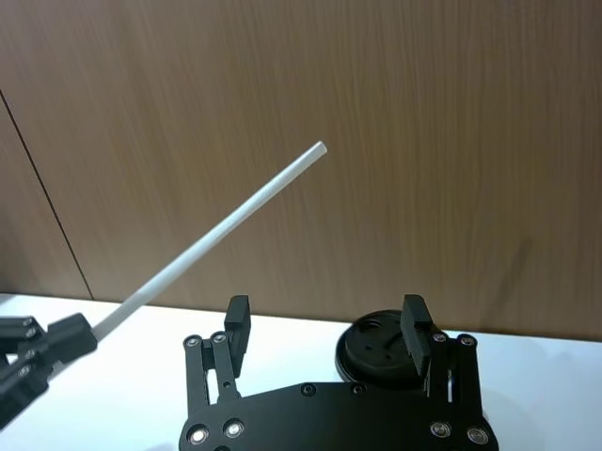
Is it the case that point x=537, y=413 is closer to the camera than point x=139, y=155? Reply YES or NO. YES
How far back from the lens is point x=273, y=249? 19.0 in
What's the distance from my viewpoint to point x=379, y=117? 14.5 in
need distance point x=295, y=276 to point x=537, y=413 11.4 in
